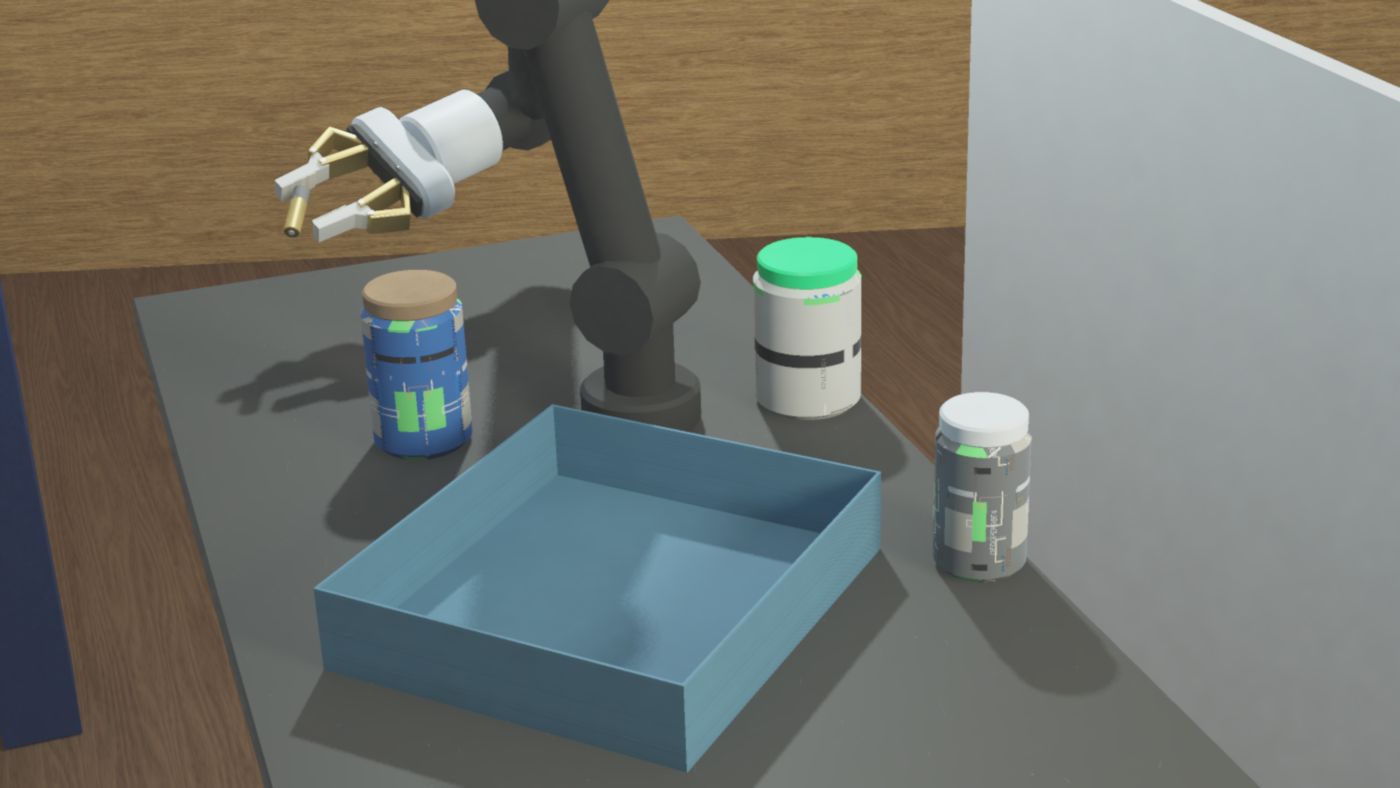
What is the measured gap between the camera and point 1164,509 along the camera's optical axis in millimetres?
1971

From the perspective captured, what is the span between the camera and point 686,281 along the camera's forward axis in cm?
166.2

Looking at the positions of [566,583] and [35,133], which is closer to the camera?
[566,583]

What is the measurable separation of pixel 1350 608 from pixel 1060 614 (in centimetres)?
40.5

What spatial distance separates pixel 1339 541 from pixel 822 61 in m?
2.743

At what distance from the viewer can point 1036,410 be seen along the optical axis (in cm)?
219.4

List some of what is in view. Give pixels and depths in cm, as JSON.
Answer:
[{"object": "bin", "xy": [604, 582], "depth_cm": 147.3}]

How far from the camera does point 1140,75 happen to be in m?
1.878

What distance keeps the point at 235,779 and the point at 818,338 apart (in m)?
1.396

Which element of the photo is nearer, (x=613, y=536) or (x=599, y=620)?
(x=599, y=620)

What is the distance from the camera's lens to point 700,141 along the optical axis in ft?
14.336

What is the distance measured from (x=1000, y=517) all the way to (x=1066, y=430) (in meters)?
0.722

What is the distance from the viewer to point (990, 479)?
1.422 meters

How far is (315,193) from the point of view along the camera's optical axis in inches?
171.92

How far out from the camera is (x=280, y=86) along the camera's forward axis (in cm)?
426.4

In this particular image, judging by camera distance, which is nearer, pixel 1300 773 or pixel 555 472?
pixel 555 472

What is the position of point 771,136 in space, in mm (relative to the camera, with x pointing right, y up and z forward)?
(151, 542, 4374)

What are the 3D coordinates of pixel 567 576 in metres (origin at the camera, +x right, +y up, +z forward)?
(-0.094, -0.130, 1.482)
